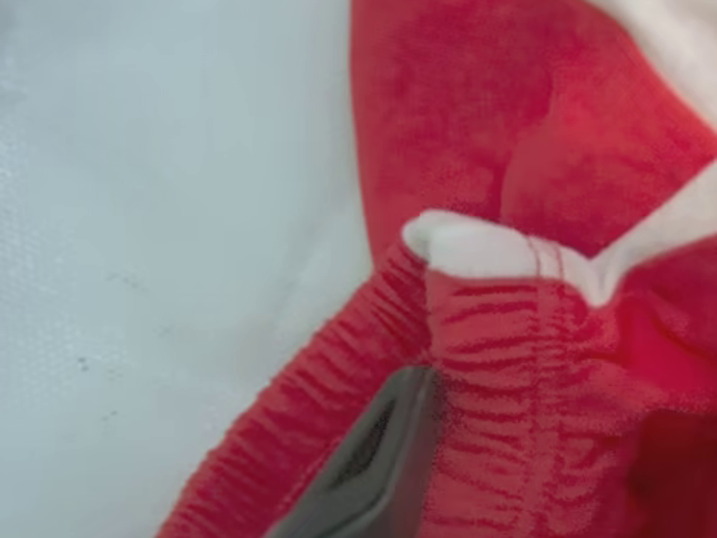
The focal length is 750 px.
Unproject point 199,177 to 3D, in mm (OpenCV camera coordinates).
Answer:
(-30, -17, 166)

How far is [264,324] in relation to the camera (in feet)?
0.530

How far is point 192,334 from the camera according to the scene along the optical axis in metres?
0.162

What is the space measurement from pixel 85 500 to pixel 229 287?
0.165ft

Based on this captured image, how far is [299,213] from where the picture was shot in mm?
162

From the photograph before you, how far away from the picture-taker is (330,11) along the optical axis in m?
0.163

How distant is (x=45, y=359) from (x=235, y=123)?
59mm

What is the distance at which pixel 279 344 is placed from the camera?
16.0 cm

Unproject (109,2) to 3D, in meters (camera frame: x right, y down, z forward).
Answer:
(-0.045, -0.049, 0.167)

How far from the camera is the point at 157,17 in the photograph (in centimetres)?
16.7

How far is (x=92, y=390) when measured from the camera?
162 mm

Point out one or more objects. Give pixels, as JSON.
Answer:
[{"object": "clothing", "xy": [567, 468]}]

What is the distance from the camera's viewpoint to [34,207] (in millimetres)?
166
